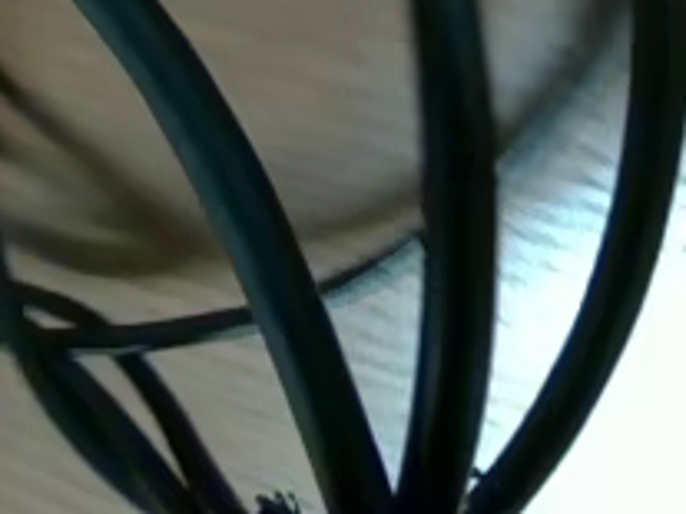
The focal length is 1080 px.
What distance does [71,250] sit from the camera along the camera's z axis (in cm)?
18.8

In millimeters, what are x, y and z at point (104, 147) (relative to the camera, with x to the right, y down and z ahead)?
(-39, -18, 175)

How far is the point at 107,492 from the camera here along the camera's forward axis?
209 millimetres

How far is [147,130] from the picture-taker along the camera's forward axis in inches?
6.71

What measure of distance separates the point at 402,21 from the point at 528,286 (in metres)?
0.041

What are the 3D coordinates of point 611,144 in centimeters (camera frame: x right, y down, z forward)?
(3.5, -1.5, 14.1)

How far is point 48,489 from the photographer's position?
0.710 feet

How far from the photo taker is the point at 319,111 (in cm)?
15.6

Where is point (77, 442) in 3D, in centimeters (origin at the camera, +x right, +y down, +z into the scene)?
(-5.0, 3.5, 20.6)

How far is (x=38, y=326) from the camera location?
0.649 feet

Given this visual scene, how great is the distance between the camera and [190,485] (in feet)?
0.652

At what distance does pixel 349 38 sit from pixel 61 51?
0.050 metres

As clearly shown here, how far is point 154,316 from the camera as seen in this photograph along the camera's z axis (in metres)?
0.186

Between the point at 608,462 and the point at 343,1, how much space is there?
78 mm

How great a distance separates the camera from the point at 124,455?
0.201 metres
